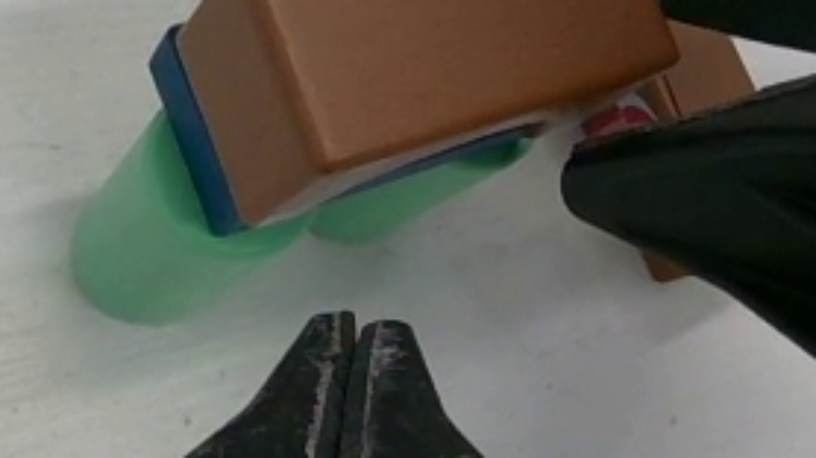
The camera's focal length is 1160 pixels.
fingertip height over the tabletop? roughly 8.7 cm
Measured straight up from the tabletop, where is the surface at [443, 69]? roughly 10.5 cm
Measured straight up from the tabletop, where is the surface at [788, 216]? roughly 10.7 cm
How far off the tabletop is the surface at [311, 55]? roughly 10.5 cm
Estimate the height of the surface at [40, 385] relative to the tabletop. roughly 0.0 cm
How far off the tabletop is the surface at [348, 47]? roughly 10.5 cm
